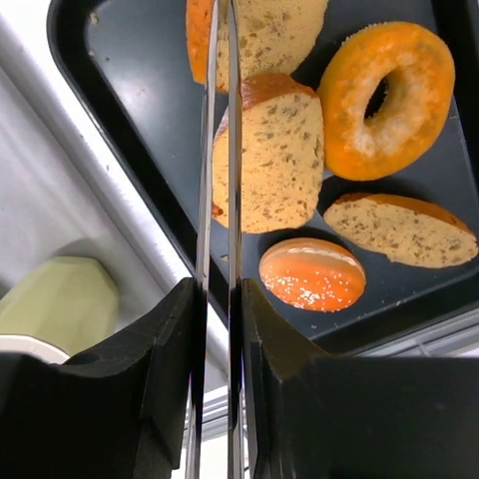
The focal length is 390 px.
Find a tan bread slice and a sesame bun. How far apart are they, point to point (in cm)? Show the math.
Tan bread slice: pixel (409, 230), depth ≈ 27.9 cm
Sesame bun: pixel (311, 273), depth ≈ 28.4 cm
Difference in the image plane ≈ 7.6 cm
Depth difference = 28.4 - 27.9 = 0.5 cm
Total distance = sqrt(difference in the image plane^2 + depth difference^2) = sqrt(7.6^2 + 0.5^2) = 7.6 cm
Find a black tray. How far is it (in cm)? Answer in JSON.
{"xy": [119, 50], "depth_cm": 25.5}
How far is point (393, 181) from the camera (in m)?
0.296
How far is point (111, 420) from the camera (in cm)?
5.3
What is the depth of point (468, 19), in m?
0.231
